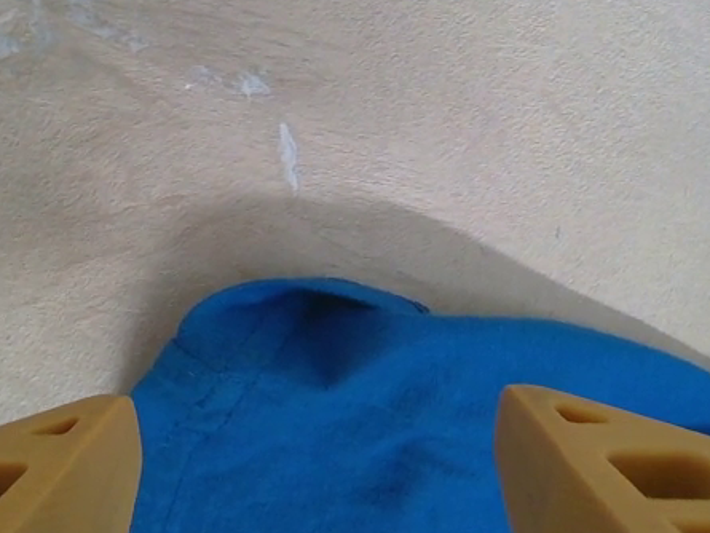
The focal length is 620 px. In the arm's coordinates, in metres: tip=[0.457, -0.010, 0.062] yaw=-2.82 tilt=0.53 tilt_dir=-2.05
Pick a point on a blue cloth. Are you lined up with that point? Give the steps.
Blue cloth: at (318, 412)
Going straight down, the gripper lands at: (237, 333)
Gap right in the picture ~ 0.018 m
Gap up in the picture ~ -0.020 m
Picture right, in the arm's axes = (cos(yaw), sin(yaw)) = (cos(-2.82), sin(-2.82)) = (-0.949, -0.316)
Picture up, in the arm's axes = (-sin(yaw), cos(yaw)) = (0.316, -0.949)
Move = gap right * picture right + gap up * picture up = 0.018 * (-0.949, -0.316) + (-0.020) * (0.316, -0.949) = (-0.023, 0.013) m
New position = tip + move = (0.457, -0.010) + (-0.023, 0.013) = (0.434, 0.003) m
Length of the move = sqrt((-0.023)**2 + 0.013**2) = 0.026 m
Lined up (within 0.02 m)? 0.026 >= 0.02, so no
